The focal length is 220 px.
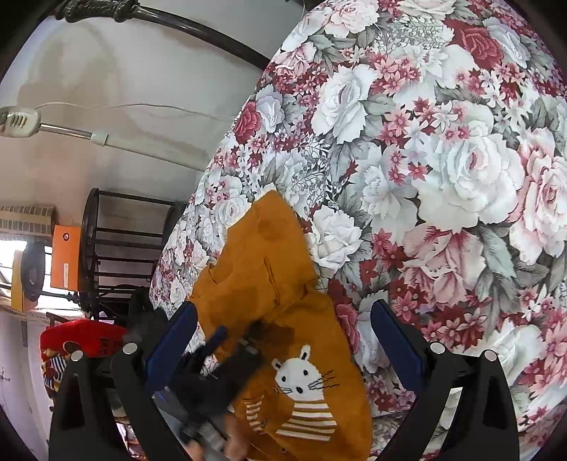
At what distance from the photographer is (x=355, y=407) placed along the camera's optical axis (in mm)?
148

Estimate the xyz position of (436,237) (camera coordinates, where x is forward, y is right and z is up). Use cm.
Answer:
(13.5, 11.3, 0.2)

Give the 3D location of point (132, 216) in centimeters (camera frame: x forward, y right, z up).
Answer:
(86.9, -74.3, 11.9)

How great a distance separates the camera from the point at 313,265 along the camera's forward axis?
0.219 metres

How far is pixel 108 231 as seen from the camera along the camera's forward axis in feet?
2.607

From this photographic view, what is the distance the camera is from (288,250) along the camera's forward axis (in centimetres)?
23.6

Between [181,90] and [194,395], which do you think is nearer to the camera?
[194,395]

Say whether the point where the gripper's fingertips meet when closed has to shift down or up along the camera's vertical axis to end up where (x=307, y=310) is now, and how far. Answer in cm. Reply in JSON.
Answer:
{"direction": "down", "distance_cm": 3.5}

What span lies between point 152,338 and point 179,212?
0.832m

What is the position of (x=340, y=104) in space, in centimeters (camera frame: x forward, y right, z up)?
(19.4, 5.9, 14.5)

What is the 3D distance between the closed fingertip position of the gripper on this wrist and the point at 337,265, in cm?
9.3

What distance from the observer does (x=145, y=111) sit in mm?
526

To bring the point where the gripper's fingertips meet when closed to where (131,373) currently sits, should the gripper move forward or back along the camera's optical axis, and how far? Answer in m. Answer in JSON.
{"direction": "back", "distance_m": 0.080}

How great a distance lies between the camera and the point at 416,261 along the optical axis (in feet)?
0.475

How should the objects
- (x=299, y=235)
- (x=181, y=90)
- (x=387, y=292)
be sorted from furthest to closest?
(x=181, y=90) → (x=299, y=235) → (x=387, y=292)

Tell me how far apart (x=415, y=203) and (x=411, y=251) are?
0.039 meters

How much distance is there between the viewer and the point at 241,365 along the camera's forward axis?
172 millimetres

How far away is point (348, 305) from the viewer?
18.7 centimetres

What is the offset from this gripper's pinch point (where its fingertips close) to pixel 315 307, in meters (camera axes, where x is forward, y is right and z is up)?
(0.081, 0.029, -0.030)

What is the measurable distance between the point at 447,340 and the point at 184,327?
0.553 ft

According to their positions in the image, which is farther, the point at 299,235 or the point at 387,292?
the point at 299,235

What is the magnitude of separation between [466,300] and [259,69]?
0.790m

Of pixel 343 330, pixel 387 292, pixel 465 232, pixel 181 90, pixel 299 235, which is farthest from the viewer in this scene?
pixel 181 90

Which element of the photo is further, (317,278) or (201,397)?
(317,278)

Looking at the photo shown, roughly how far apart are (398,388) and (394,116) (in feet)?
0.748

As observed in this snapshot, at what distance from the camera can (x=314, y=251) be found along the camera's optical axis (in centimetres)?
22.8

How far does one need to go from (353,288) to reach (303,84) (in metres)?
0.239
